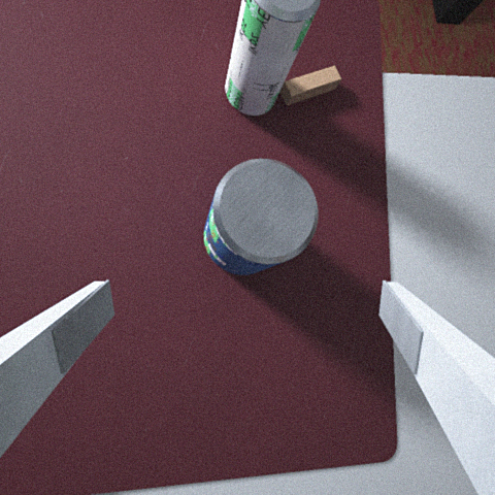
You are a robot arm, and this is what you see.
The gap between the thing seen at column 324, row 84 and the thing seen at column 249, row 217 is 0.11 metres.
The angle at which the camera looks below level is 77 deg.
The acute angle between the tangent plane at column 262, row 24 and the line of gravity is 0 deg.
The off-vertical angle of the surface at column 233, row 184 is 89 deg.
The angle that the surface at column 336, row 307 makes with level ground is 0 deg.
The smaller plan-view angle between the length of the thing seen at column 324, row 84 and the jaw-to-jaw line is 26 deg.
